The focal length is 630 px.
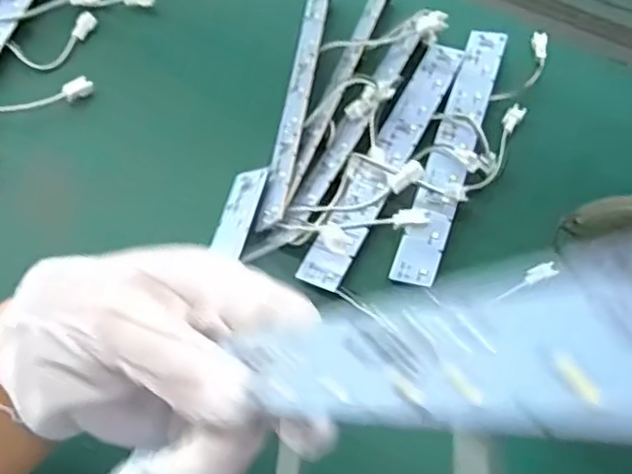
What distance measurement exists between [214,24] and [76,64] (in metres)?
0.097

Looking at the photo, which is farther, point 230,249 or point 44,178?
point 44,178

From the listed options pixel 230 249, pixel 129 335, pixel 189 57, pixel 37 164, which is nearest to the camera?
pixel 129 335

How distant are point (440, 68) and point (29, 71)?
0.878 ft

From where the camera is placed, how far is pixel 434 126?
0.394m

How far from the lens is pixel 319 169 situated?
37.0cm

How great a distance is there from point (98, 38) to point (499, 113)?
273 millimetres

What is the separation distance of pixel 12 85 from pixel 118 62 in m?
0.068

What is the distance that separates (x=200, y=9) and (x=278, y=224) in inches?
7.78

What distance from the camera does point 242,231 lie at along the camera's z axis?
0.353 metres

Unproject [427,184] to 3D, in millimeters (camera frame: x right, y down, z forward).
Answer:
(66, -30, 373)

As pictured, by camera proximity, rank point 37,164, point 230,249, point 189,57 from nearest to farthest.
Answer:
point 230,249, point 37,164, point 189,57

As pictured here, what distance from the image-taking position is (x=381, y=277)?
1.153 ft

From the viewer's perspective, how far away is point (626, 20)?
0.468 meters

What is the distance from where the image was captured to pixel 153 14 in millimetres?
457

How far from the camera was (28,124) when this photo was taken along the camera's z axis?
404mm

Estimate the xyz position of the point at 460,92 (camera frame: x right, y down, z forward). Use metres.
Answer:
(0.093, -0.092, 0.410)

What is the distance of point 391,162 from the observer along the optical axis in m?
0.377

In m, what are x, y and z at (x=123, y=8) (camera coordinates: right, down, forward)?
(-0.132, -0.157, 0.455)

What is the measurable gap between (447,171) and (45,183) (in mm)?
251

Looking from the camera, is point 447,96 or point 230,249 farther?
point 447,96

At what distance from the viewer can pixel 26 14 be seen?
0.442m
